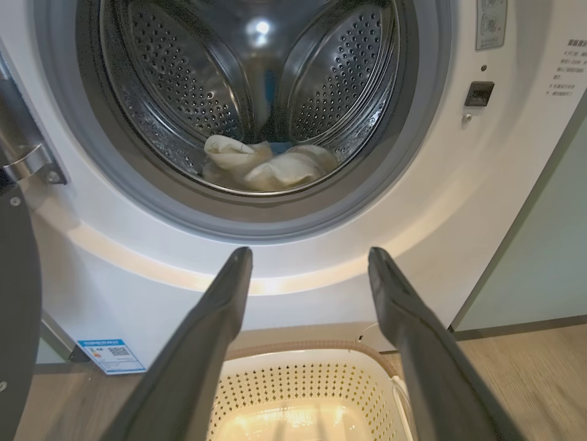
Of the spot at pixel (257, 306) and the spot at pixel (519, 30), the one nearer the lens is the spot at pixel (519, 30).
Comparing how far the spot at pixel (100, 60) and the spot at pixel (367, 394) are from the camera, the farther is the spot at pixel (367, 394).
In camera coordinates, the spot at pixel (498, 143) has a depth of 27.8 cm.
As far as I can tell, the spot at pixel (326, 307) is 43.0 cm from the camera.
The spot at pixel (583, 379) appears at a camera distance of 51.6 cm.
The Euclidean distance from the spot at pixel (100, 60) to the spot at pixel (326, 307) measures 38.2 cm.
distance from the spot at pixel (367, 394) to the spot at pixel (583, 379) is roughly 44.7 cm
Going straight from the spot at pixel (519, 30) to the spot at pixel (257, 306) covers 41.2 cm.
